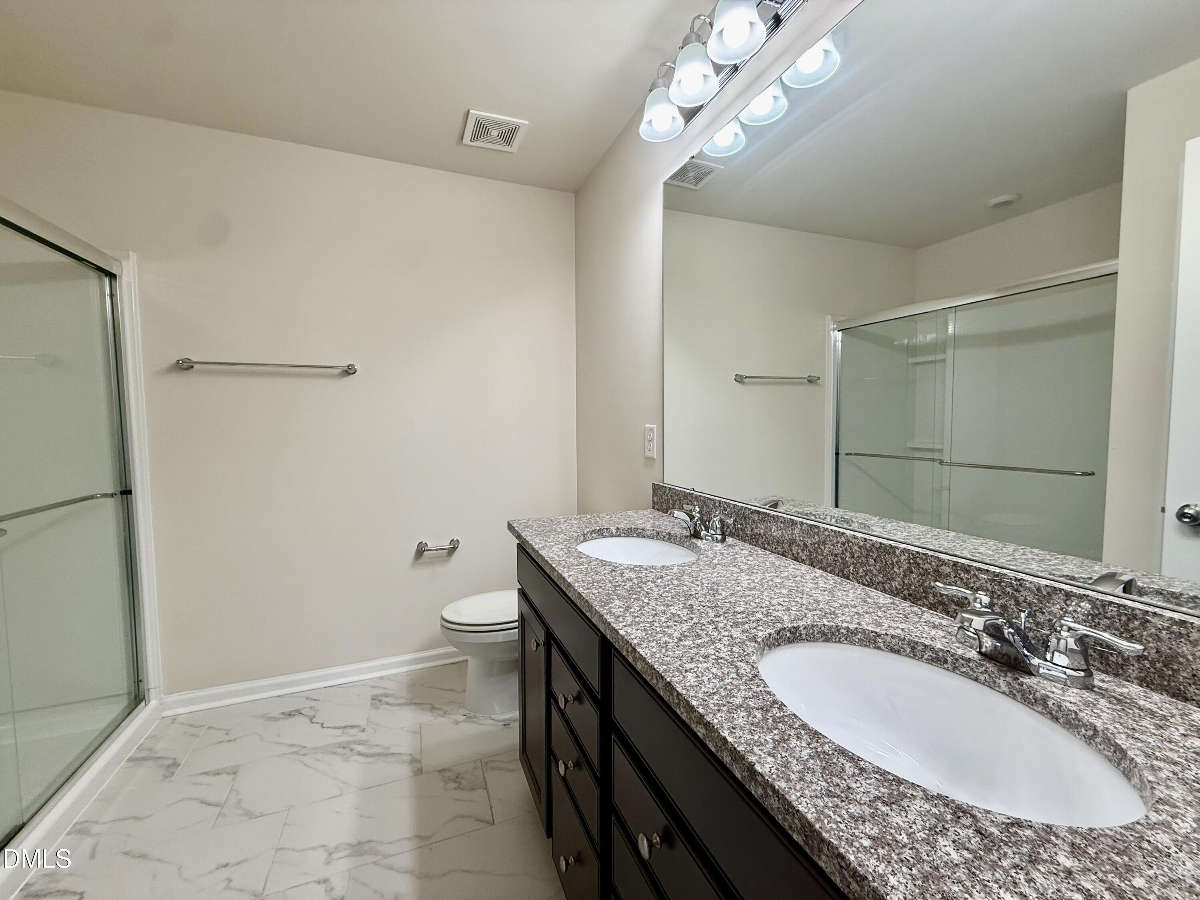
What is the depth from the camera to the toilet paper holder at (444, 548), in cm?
238.1
